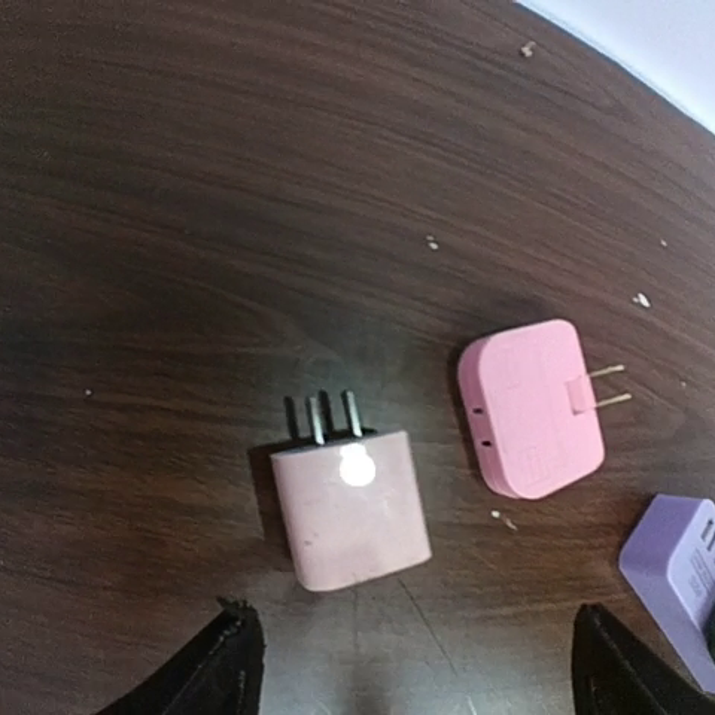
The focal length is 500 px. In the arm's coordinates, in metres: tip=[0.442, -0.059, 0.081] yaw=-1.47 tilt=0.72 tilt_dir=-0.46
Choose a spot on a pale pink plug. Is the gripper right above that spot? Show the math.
Pale pink plug: pixel (352, 511)
Going straight down, the gripper lands at: (344, 578)
Error right in the picture ≈ 0.002 m
Error up in the picture ≈ 0.021 m
Picture right, in the arm's axes = (cos(yaw), sin(yaw)) = (cos(-1.47), sin(-1.47)) = (0.101, -0.995)
Picture up, in the arm's axes = (-sin(yaw), cos(yaw)) = (0.995, 0.101)
Move = error right · picture right + error up · picture up = 0.002 · (0.101, -0.995) + 0.021 · (0.995, 0.101) = (0.021, 0.000) m
Goal = tip + move = (0.442, -0.059) + (0.021, 0.000) = (0.463, -0.059) m
Length of the move = √(0.021² + 0.000²) = 0.021 m
Lined up (within 0.02 m)? 0.021 ≥ 0.02, so no
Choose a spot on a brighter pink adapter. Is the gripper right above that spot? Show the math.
Brighter pink adapter: pixel (531, 410)
Going straight down, the gripper lands at: (344, 578)
Error right in the picture ≈ 0.075 m
Error up in the picture ≈ 0.055 m
Picture right, in the arm's axes = (cos(yaw), sin(yaw)) = (cos(-1.47), sin(-1.47)) = (0.101, -0.995)
Picture up, in the arm's axes = (-sin(yaw), cos(yaw)) = (0.995, 0.101)
Move = error right · picture right + error up · picture up = 0.075 · (0.101, -0.995) + 0.055 · (0.995, 0.101) = (0.062, -0.069) m
Goal = tip + move = (0.442, -0.059) + (0.062, -0.069) = (0.504, -0.128) m
Length of the move = √(0.062² + (-0.069)²) = 0.093 m
Lined up (within 0.02 m)? 0.093 ≥ 0.02, so no
